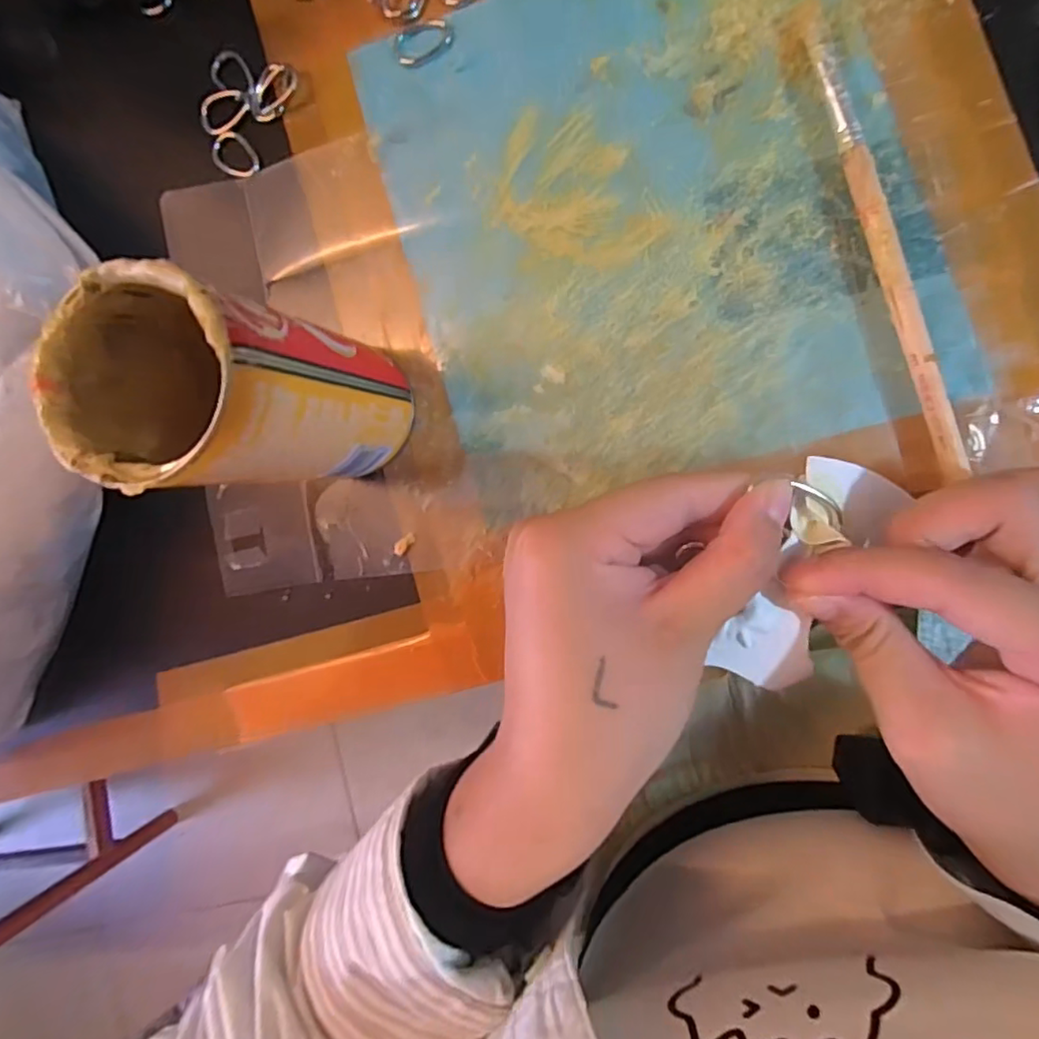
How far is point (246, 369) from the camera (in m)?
0.19
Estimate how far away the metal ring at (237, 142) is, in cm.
28.9
